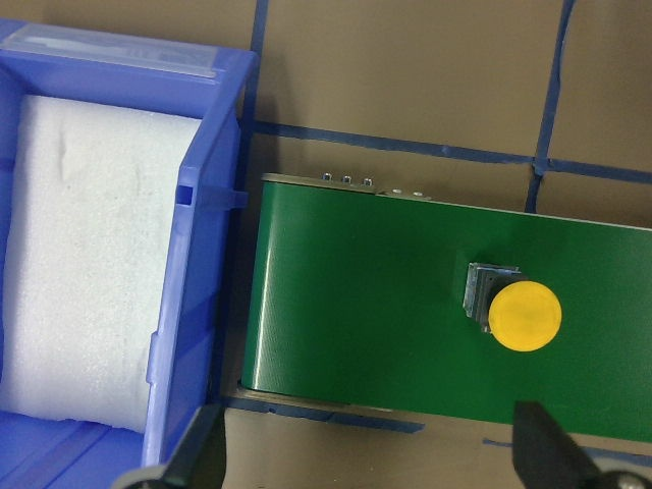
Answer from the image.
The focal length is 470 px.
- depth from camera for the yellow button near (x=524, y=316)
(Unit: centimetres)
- 26.2 cm.
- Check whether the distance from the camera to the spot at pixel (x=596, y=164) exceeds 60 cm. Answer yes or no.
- No.
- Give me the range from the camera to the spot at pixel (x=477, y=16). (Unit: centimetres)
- 38.1 cm.
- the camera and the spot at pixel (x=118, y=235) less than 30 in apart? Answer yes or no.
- Yes.
